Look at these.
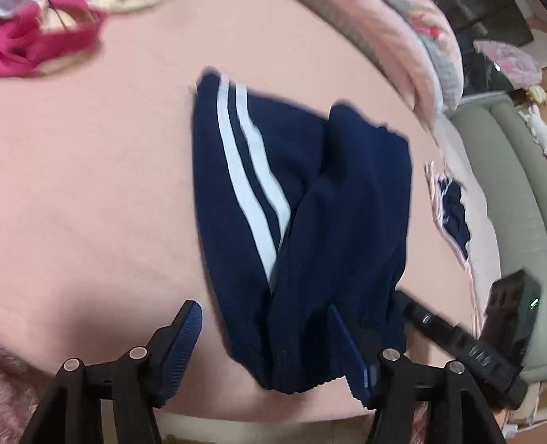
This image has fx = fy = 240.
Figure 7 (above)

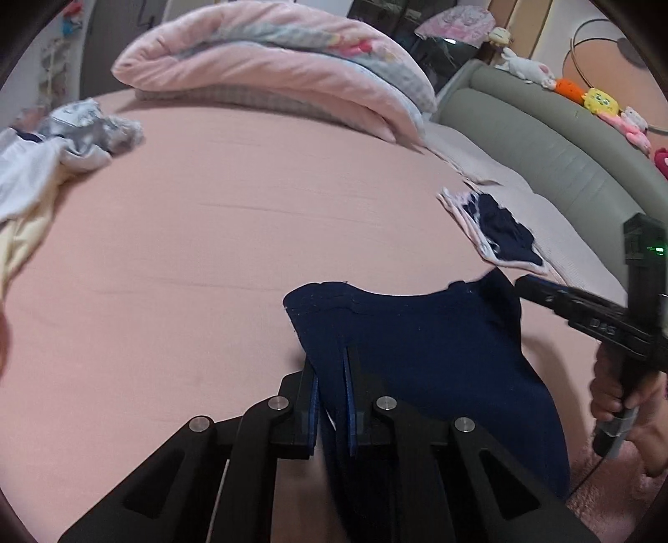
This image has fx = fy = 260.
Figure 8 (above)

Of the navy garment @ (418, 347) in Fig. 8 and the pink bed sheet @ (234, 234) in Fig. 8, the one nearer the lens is the navy garment.
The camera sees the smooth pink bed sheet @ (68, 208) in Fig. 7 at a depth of 8.9 cm.
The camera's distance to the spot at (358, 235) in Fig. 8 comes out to 26.2 cm.
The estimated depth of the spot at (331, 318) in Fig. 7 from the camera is 9.3 cm.
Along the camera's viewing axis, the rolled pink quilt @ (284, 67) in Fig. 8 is 42.6 cm out.
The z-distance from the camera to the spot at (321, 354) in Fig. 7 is 12.4 cm.
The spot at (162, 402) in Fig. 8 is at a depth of 10.8 cm.
